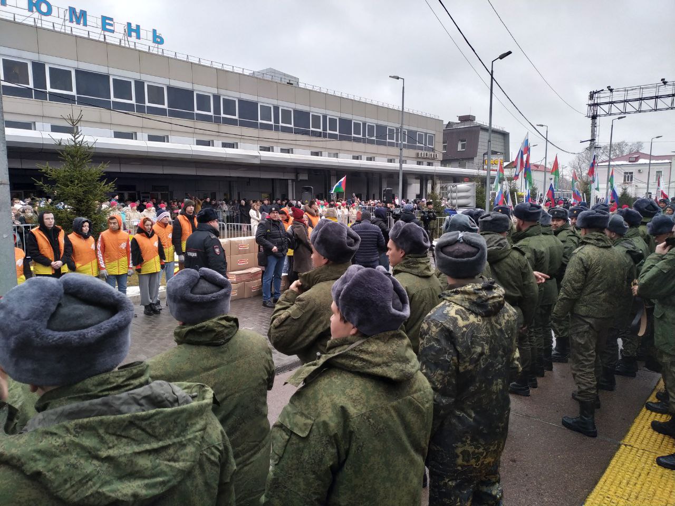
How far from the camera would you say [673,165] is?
7375cm

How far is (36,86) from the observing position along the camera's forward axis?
23.5m

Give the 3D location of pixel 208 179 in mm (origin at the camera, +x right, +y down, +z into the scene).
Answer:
(-9000, -5098, 30828)

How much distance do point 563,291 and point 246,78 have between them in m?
31.9

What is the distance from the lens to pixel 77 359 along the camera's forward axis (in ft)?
4.08

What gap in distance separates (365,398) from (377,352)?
173mm

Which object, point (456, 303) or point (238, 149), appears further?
point (238, 149)

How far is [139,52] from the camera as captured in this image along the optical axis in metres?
27.1

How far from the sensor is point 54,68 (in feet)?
78.6

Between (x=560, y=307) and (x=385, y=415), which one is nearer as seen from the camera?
(x=385, y=415)

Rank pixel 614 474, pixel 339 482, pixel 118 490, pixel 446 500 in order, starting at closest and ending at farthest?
pixel 118 490, pixel 339 482, pixel 446 500, pixel 614 474

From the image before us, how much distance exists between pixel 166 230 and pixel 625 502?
805 centimetres

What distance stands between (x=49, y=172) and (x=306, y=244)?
280 inches

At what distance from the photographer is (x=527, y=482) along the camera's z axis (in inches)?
141

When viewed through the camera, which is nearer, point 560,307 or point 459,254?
point 459,254

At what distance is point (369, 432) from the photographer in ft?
5.42

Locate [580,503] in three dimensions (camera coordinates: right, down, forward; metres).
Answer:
(1.84, 1.90, 3.34)

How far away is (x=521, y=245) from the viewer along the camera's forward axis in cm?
540

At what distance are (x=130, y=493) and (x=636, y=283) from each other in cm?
505

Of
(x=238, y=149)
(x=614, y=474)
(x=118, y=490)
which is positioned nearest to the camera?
(x=118, y=490)

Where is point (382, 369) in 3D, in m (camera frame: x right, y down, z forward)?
(0.17, 0.44, 1.66)

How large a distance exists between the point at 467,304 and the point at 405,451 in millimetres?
973

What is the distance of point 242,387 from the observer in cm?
222
